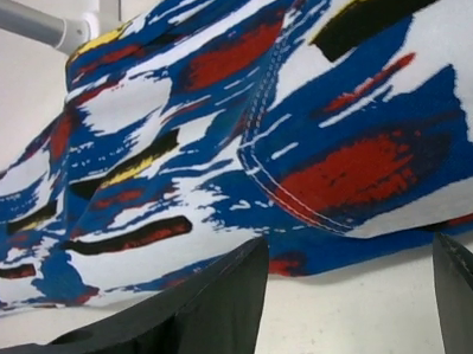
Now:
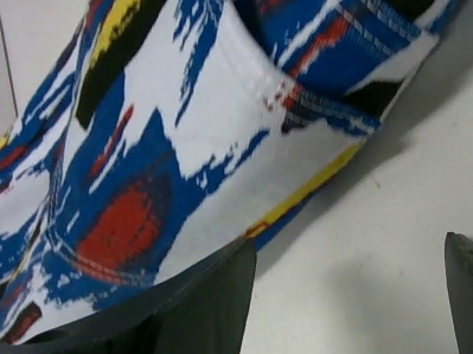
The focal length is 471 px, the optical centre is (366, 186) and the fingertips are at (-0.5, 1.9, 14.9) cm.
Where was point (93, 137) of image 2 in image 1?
[341, 72]
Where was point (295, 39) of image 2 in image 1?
out of view
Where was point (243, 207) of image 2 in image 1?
out of view
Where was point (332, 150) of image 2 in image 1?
out of view
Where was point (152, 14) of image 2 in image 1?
out of view
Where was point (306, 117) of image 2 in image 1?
out of view
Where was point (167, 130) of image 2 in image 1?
[460, 91]
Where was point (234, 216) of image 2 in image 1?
out of view
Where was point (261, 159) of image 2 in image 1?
out of view
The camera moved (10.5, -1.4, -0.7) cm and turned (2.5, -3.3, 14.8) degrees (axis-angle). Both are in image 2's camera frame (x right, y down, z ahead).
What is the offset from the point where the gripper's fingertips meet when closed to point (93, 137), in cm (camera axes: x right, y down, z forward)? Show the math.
Same point in image 1: (341, 72)
Lens distortion: small
Without the rotation = (341, 72) rotated by (-2.5, 3.3, -14.8) degrees = (343, 100)
Disparity in x = 343 - 93 = 250 px
Pixels from centre = 343 - 366 = -23 px
Depth = (focal length * move right - pixels from centre * move ahead) / disparity = (471 * 10.5 - (-23) * (-0.7)) / 250 = (4945.5 - 16.1) / 250 = 4929.4 / 250 = 19.7 cm
Right of the camera ~ -11.6 cm
Down from the camera ~ -2.1 cm
Offset = (right, down, depth) - fingertips = (-11.6, -2.1, 19.7) - (-0.5, 1.9, 14.9) = (-11.1, -4.0, 4.8) cm
If I closed now, would that point be between the fingertips? no
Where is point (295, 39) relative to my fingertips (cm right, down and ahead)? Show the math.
Same point in image 1: out of view, so can't triangulate
Estimated depth ~ 13.3 cm
Right of the camera = (x - centre x) * depth / focal length = (295 - 366) * 13.3 / 471 = -2.0 cm
Down from the camera = (y - centre y) * depth / focal length = (39 - 186) * 13.3 / 471 = -4.2 cm
Offset = (right, down, depth) - fingertips = (-2.0, -4.2, 13.3) - (-0.5, 1.9, 14.9) = (-1.5, -6.1, -1.6) cm
If I closed now, would that point be between the fingertips? no
